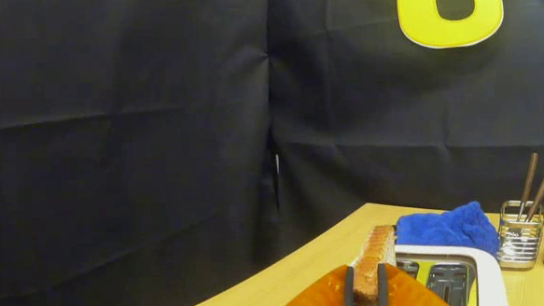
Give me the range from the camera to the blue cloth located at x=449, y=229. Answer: 42.6 cm
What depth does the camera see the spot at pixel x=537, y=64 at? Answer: 44.8 cm
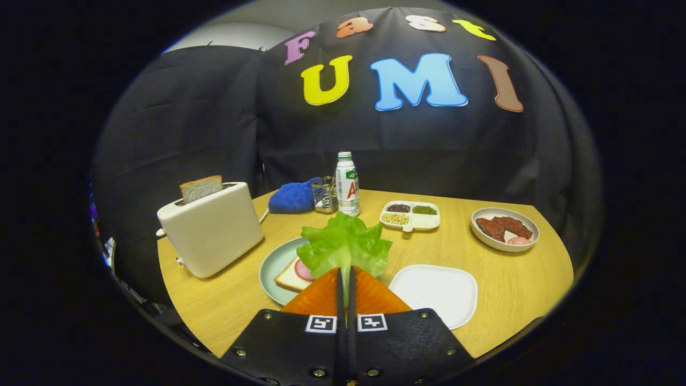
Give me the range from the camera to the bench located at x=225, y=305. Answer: 19.4 cm
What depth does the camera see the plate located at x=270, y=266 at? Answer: 27.9 cm
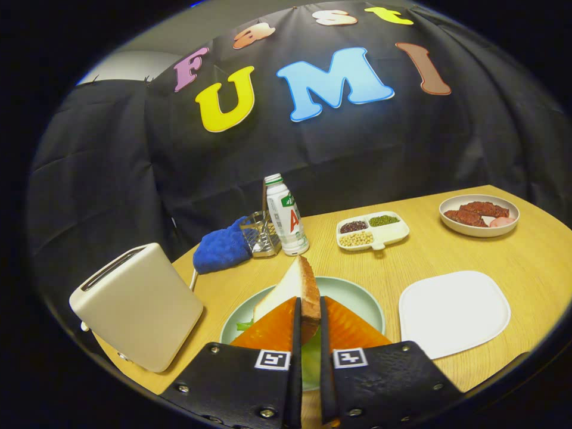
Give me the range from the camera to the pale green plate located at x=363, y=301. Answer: 20.2 cm
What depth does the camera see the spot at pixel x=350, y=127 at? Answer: 54.1 cm
